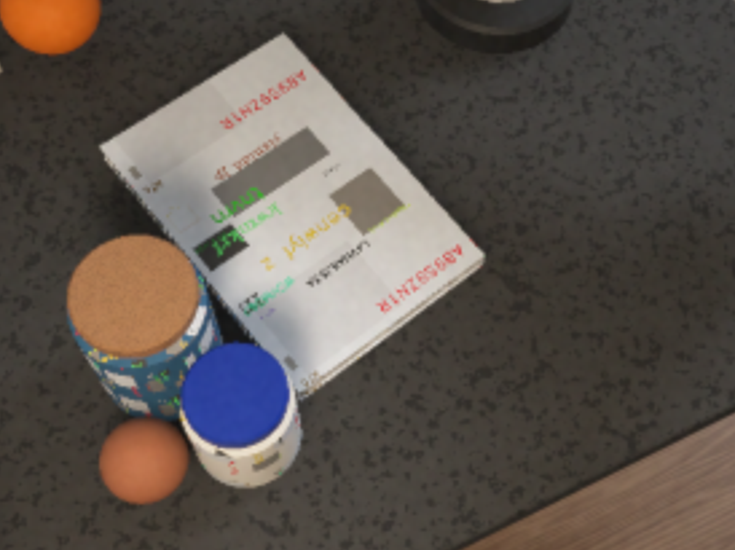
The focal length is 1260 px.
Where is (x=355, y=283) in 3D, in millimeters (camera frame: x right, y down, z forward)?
(-8, 6, 915)

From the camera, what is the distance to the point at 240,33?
1.02 metres

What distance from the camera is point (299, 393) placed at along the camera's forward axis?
894mm

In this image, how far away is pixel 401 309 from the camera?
90.7 cm

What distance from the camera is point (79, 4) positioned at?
969 millimetres

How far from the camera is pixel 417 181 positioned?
0.95 m

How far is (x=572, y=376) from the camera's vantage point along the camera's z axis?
2.966ft

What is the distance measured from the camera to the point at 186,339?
2.599ft

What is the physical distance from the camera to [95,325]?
0.78 meters

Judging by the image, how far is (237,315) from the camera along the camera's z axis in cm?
90.6
